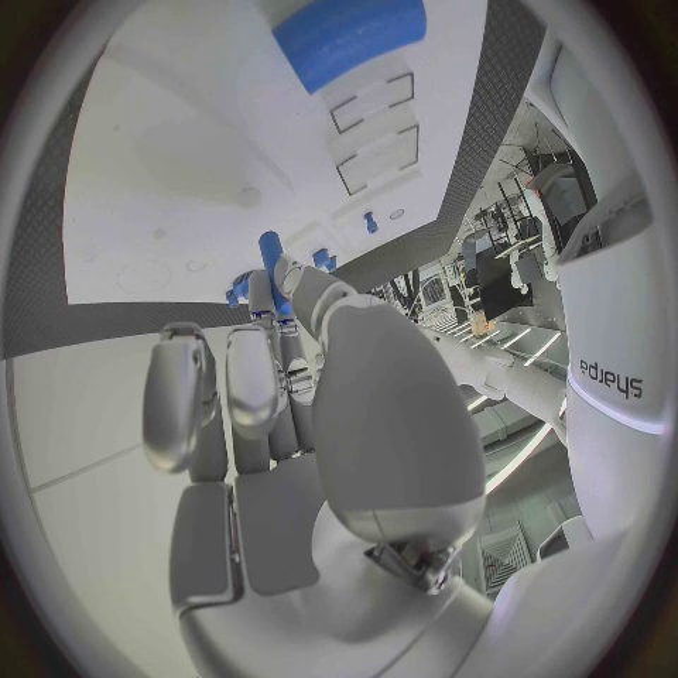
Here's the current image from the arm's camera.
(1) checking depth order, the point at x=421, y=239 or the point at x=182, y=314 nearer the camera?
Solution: the point at x=182, y=314
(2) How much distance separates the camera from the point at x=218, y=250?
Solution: 17.7 cm
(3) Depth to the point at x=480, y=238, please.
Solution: 146.5 cm
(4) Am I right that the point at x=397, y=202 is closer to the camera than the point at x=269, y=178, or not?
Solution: no
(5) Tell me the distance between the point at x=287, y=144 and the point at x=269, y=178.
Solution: 2.9 cm
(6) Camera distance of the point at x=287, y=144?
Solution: 10.4 cm
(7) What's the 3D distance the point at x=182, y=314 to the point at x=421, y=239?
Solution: 49.1 cm
